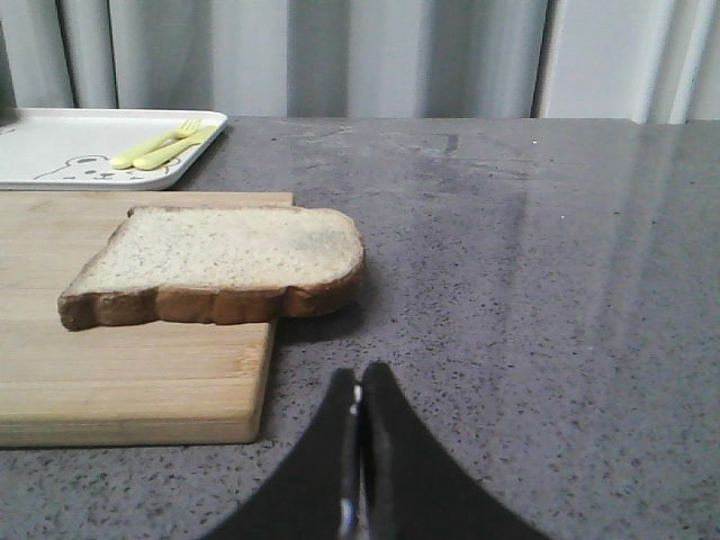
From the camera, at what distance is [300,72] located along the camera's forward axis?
73.2cm

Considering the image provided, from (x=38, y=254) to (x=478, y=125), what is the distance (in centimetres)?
53.2

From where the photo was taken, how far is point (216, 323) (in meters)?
0.257

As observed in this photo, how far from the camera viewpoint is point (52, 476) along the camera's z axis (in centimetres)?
20.0

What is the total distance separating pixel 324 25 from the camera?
72.7 cm

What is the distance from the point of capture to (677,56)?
67.8 centimetres

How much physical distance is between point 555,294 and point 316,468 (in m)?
0.273

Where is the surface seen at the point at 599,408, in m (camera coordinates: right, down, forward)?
(0.102, 0.064, 0.235)

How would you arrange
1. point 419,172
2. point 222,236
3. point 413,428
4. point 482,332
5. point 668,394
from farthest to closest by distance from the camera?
point 419,172
point 222,236
point 482,332
point 668,394
point 413,428

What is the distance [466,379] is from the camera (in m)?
0.251

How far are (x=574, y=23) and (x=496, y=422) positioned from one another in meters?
0.604

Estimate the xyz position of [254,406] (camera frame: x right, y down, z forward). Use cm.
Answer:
(-3.9, 5.8, 21.4)

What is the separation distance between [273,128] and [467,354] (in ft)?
1.549

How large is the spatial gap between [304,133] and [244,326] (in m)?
0.434

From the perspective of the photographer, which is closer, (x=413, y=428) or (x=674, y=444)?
(x=413, y=428)

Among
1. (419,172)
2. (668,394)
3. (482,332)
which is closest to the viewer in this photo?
(668,394)

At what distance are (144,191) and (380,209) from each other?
179 millimetres

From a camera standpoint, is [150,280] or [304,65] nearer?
[150,280]

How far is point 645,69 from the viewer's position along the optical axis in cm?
69.1

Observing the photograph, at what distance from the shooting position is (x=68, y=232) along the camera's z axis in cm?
35.0

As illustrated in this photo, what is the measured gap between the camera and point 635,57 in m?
0.694

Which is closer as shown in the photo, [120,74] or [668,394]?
[668,394]

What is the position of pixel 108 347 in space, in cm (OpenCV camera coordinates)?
(-10.8, 3.9, 24.2)
